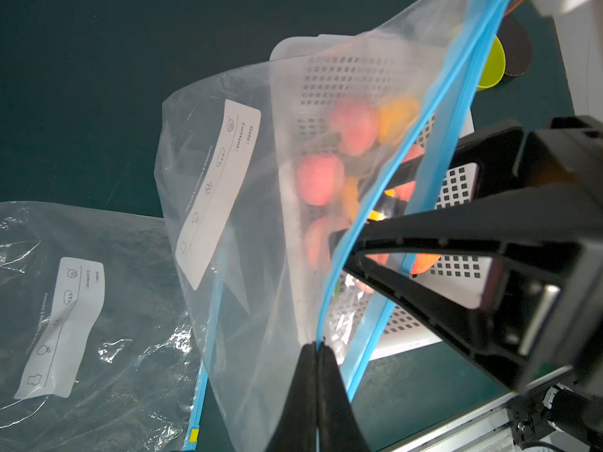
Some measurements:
What distance separates pixel x=100, y=326 from the camera?

32.3 cm.

Next: depth of pixel x=543, y=96 minus depth of pixel x=43, y=321.

17.2 cm.

What is the distance between the camera and pixel x=182, y=392?

33.5 cm.

How far from the camera would you say pixel x=391, y=368 is?

39.1 cm.

Distance, pixel x=182, y=392 to pixel x=529, y=47?

82.0 cm.

